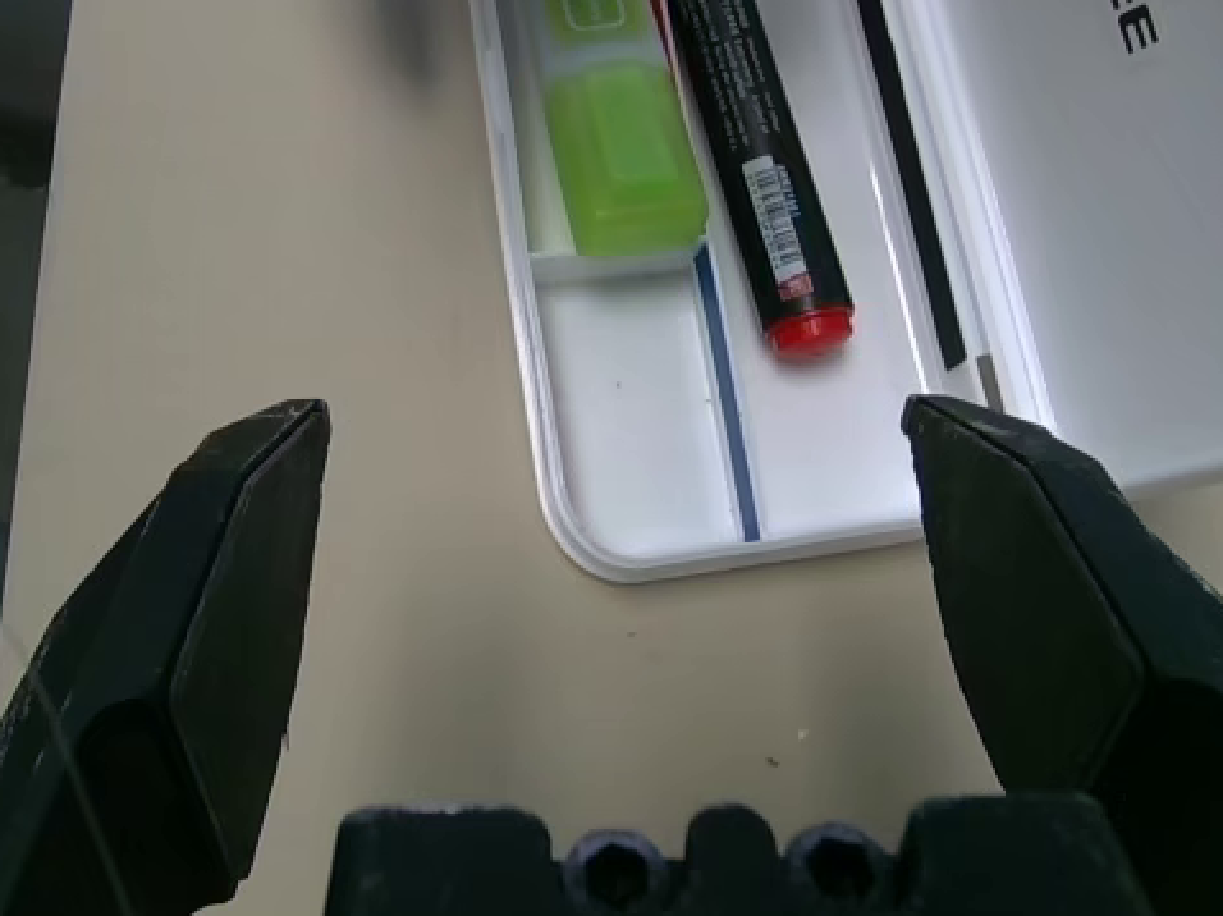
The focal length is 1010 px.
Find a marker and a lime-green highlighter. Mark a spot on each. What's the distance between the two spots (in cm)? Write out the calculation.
Marker: at (796, 277), depth ≈ 19.5 cm
Lime-green highlighter: at (633, 185), depth ≈ 18.5 cm
Gap in the image plane ≈ 3.6 cm
Depth gap = 19.5 − 18.5 = 1.0 cm
Total distance = √(gap in the image plane² + depth gap²) = √(3.6² + 1.0²) = 3.7 cm
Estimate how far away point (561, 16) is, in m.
0.20
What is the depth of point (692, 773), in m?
0.19
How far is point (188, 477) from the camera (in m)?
0.10
